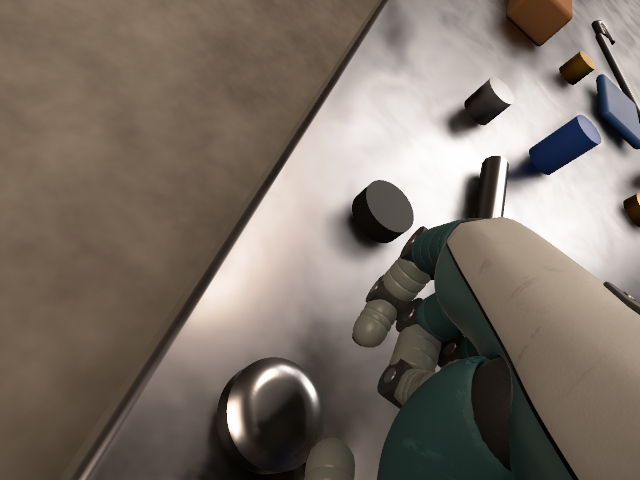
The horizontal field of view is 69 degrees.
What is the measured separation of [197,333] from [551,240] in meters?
0.301

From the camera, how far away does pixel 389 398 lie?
0.161 metres

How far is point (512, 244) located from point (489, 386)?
40mm

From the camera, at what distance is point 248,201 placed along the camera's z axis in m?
0.255

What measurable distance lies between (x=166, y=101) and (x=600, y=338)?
1.403 meters

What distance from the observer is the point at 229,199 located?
129.3 cm

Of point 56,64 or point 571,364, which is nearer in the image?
point 571,364

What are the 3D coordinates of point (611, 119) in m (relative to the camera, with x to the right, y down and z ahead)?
(0.342, -0.141, 0.551)

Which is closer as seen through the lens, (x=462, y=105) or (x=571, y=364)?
(x=571, y=364)

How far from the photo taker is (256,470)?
0.565 ft

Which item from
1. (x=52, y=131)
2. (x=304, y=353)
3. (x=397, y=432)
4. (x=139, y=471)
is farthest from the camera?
(x=52, y=131)

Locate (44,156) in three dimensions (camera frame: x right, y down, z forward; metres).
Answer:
(-0.631, -0.191, 1.074)

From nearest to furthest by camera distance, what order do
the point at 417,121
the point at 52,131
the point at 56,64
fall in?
1. the point at 417,121
2. the point at 52,131
3. the point at 56,64

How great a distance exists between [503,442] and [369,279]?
0.166 m

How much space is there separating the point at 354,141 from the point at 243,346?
158mm

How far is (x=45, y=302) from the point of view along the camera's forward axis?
941 millimetres

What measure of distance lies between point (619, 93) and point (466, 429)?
2.177 feet

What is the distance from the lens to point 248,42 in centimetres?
163.9

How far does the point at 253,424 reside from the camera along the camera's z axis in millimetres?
170

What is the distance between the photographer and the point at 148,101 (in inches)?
51.11

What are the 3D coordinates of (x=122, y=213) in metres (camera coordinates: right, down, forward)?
(-0.468, -0.063, 1.111)

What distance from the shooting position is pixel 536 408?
0.078m

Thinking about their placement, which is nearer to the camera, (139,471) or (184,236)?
(139,471)
